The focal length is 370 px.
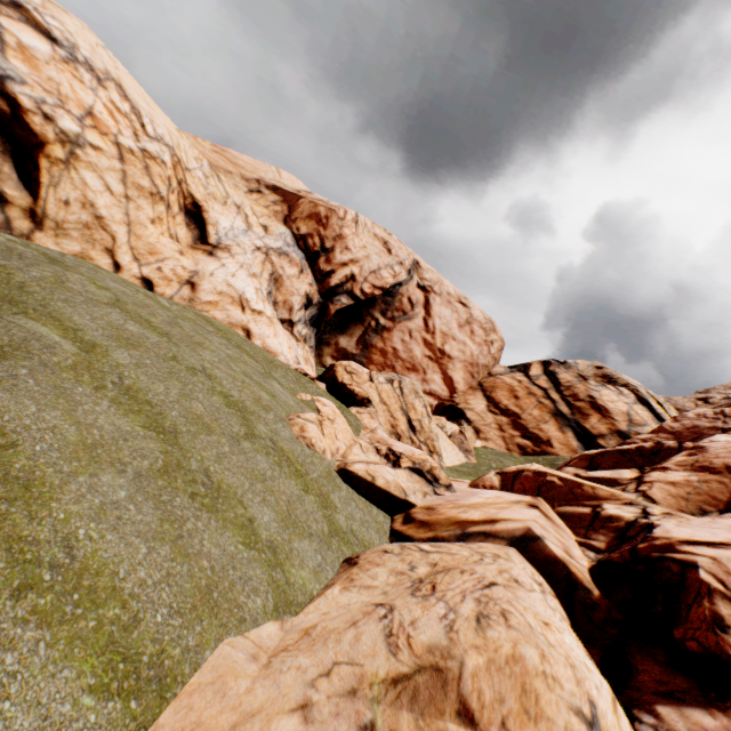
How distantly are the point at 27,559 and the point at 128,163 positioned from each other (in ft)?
63.4

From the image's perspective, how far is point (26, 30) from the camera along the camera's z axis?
1459 centimetres

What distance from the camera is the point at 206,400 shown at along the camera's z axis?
10.6m

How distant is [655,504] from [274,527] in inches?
520

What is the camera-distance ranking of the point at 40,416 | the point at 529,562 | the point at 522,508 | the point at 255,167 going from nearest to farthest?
the point at 40,416
the point at 529,562
the point at 522,508
the point at 255,167

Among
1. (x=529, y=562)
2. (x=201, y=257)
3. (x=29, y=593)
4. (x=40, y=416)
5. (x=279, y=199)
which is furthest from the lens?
(x=279, y=199)

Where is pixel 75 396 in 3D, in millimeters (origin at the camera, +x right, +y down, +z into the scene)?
(-6102, 662, 7703)

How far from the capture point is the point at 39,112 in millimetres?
14742

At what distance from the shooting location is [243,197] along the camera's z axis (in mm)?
29703

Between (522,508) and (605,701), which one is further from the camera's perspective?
(522,508)

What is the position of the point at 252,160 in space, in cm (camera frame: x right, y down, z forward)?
(-1174, -2139, 3812)

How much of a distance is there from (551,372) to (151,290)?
119 feet

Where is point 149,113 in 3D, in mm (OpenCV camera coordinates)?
(-11455, -13329, 19344)

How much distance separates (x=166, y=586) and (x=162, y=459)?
274 centimetres

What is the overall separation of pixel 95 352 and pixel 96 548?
562cm

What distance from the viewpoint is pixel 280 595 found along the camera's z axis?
6.96 meters

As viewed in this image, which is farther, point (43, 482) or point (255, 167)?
point (255, 167)

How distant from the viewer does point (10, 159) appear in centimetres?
1435

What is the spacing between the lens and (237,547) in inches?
280

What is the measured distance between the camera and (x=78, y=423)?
7125 millimetres

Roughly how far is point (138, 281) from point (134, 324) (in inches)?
358

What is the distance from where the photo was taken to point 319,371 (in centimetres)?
3169

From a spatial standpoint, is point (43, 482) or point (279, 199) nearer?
point (43, 482)
